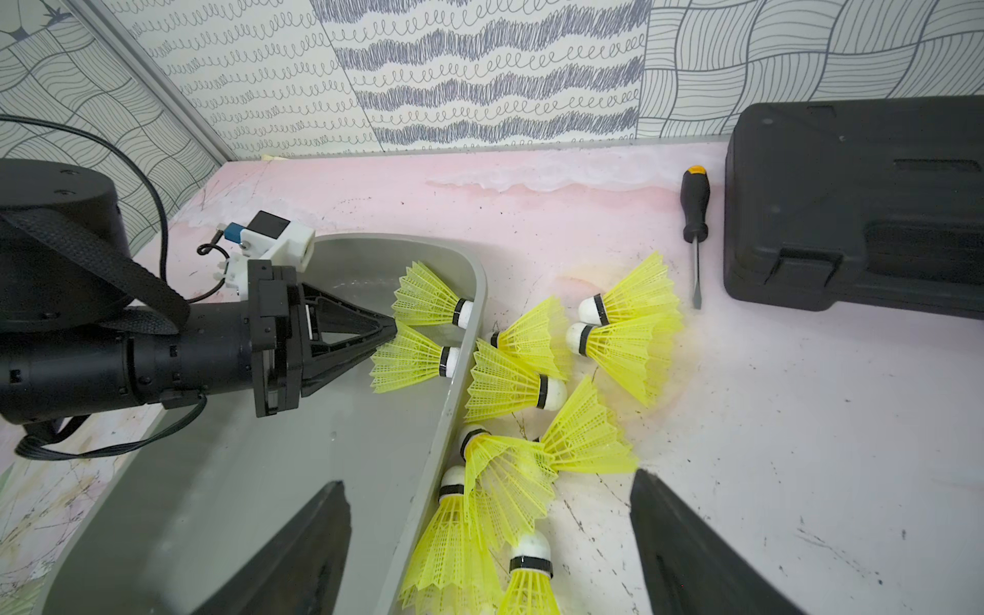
[INFO] tool tip to the loose shuttlecocks near 531,384 along axis: 15 cm
[INFO] the loose shuttlecocks near 531,384 sideways correction: 3 cm right
